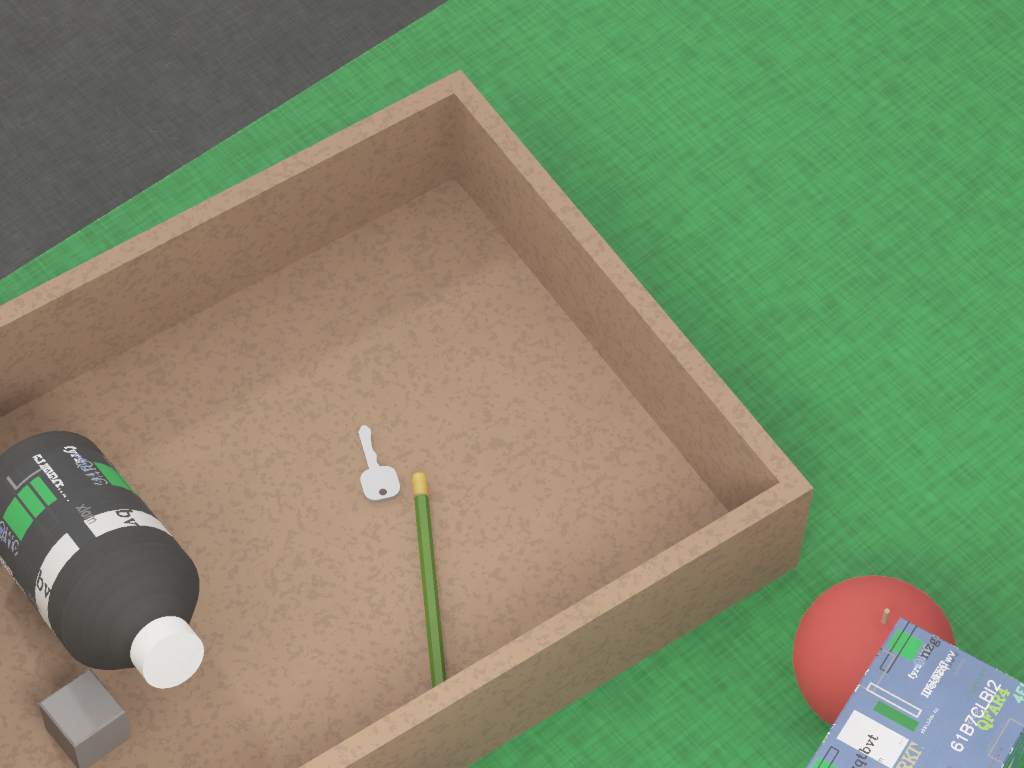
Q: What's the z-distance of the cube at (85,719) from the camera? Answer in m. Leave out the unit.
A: 1.31
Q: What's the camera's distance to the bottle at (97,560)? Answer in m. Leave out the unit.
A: 1.27
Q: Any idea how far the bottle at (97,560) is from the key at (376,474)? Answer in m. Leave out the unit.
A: 0.18
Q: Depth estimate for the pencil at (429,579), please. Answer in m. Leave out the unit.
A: 1.38
